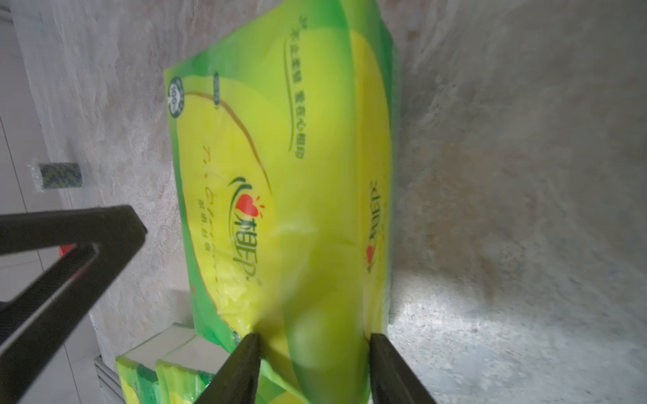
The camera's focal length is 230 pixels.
Is the green pack located at x=280, y=157 left or right of the robot hand?
=> Left.
how far away is the green pack located at x=280, y=157 from the camera in this shot
=> 8 cm.
